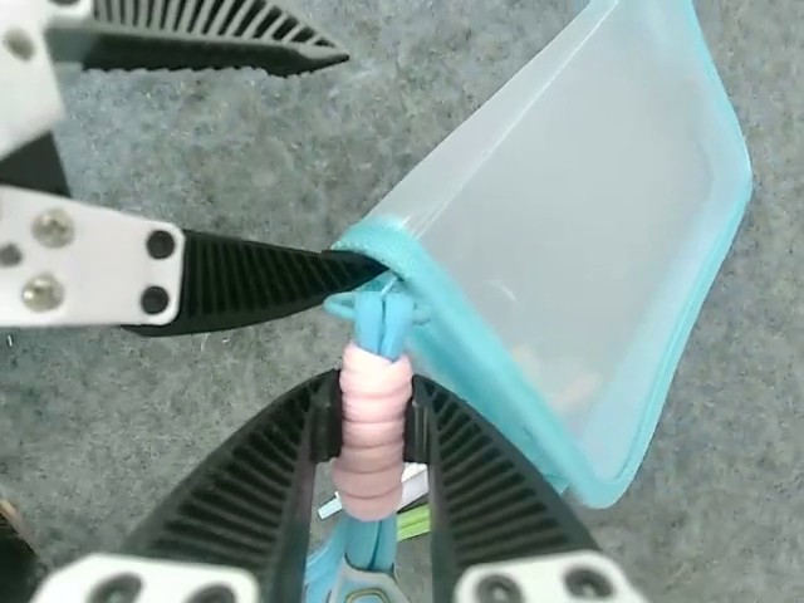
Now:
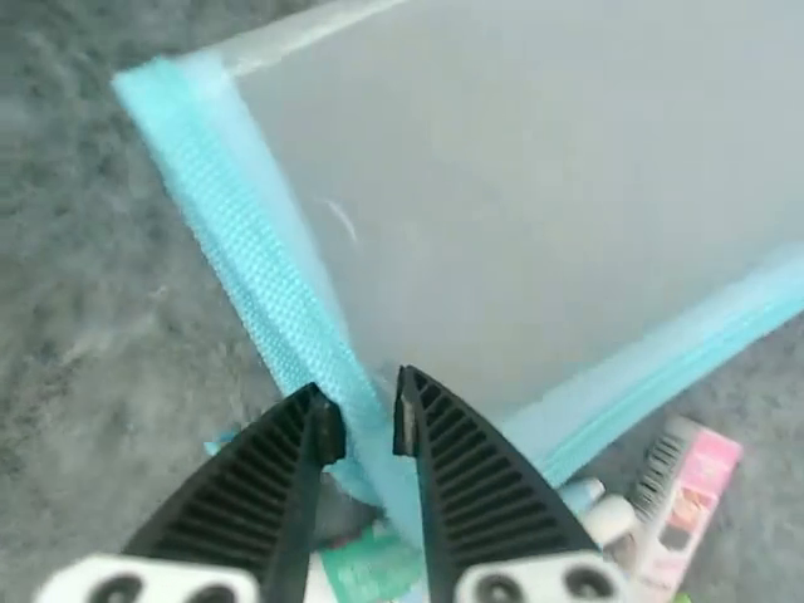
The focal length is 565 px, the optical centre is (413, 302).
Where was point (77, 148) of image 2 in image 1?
[298, 196]
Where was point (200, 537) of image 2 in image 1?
on the gripper
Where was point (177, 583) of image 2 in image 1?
on the gripper
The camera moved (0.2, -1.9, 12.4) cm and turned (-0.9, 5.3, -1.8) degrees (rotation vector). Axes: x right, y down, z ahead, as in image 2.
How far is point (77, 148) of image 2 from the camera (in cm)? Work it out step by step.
Same point in image 1: (298, 196)
Lens distortion: small
Corrected for the turn = (298, 196) rotated by (0.9, -5.3, 1.8) degrees = (246, 180)
Shift in x = 246 − 77 = 169 px
Pixels from centre = 246 − 413 = -167 px
Depth = (focal length × move right − pixels from centre × move ahead) / shift = (565 × 0.2 − (-167) × 12.4) / 169 = (113 − (-2070.8)) / 169 = 2183.8 / 169 = 12.9 cm
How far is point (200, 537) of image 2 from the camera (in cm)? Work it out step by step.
Same point in image 1: it moves with the camera, so can't triangulate
Depth by eye ≈ 8.2 cm
